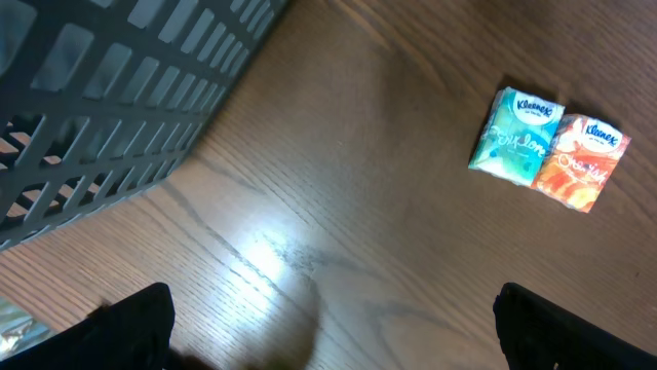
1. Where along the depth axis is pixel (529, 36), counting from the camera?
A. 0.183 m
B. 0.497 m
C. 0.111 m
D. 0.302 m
D.
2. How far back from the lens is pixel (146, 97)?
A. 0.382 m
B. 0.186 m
B.
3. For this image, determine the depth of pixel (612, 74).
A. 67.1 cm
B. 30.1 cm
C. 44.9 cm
B.
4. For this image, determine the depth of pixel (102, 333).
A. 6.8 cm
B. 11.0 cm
A.
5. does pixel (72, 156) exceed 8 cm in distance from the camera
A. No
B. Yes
B.
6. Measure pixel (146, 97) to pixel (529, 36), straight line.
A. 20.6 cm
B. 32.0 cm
B.
